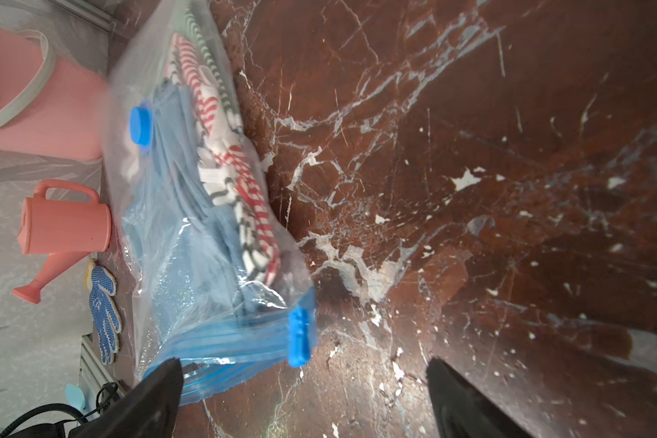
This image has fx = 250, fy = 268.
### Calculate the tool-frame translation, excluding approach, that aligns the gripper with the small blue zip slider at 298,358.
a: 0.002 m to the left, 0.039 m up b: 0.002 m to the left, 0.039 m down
b: 0.002 m to the left, 0.039 m down

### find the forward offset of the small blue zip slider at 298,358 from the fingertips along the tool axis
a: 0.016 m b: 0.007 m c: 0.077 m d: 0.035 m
d: 0.035 m

